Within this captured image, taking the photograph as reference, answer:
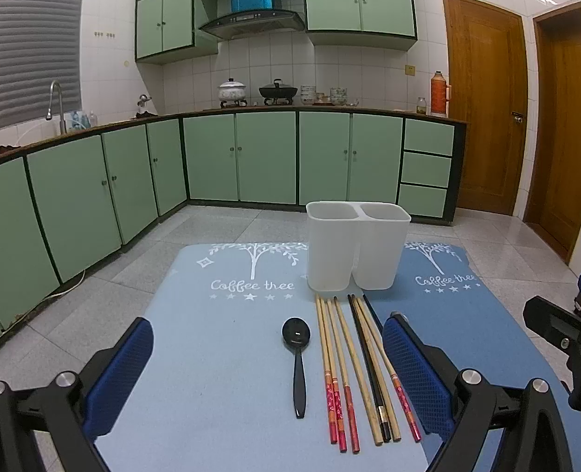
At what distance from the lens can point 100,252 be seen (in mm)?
1333

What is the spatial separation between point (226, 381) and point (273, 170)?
1.876m

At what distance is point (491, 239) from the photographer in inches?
68.67

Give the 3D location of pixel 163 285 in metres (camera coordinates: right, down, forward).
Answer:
(-0.209, 0.082, 0.433)

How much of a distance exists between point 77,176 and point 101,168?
169 millimetres

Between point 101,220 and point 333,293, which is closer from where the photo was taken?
point 333,293

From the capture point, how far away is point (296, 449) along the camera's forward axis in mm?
205

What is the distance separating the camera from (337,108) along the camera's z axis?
174.8 cm

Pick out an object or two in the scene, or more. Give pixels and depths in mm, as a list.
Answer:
- blue mat (222, 394): 258 mm
- white two-compartment utensil holder (356, 251): 404 mm
- black spoon (298, 361): 301 mm

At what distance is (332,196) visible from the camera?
2.024 metres

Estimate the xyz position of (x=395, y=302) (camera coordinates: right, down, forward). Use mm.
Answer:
(159, 99, 402)

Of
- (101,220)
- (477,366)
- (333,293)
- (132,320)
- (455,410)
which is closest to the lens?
(455,410)

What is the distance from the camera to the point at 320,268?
1.350 ft

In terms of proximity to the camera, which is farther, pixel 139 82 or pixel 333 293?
pixel 139 82

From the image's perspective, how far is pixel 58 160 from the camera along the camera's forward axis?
0.986 m

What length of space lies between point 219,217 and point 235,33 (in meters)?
1.594

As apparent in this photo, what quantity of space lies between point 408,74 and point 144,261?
2.411 m

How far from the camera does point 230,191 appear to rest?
7.168 feet
